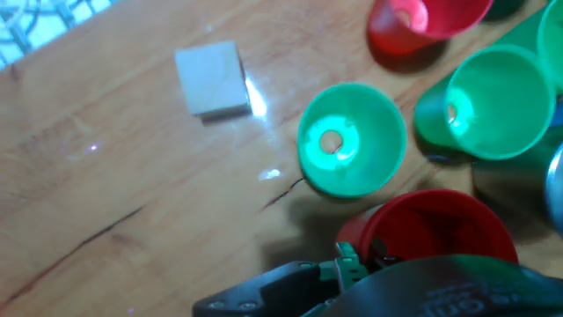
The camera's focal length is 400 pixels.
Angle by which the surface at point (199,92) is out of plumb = 88 deg
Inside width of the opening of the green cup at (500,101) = 0.072 m
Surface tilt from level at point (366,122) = 78 deg
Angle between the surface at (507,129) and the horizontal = 88 deg
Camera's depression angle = 87 deg
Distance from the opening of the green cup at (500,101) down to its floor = 0.092 m
